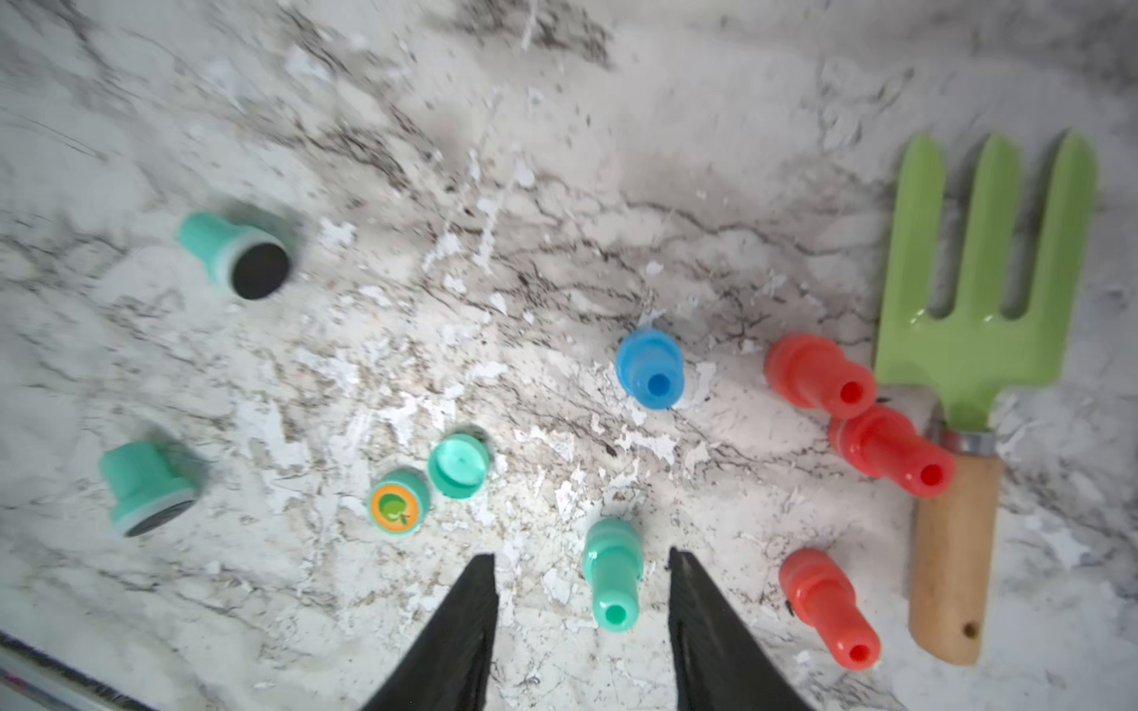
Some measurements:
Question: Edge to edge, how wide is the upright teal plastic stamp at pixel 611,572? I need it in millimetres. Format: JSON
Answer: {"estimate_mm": 24}

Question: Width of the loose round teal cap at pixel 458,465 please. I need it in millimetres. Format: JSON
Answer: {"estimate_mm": 27}

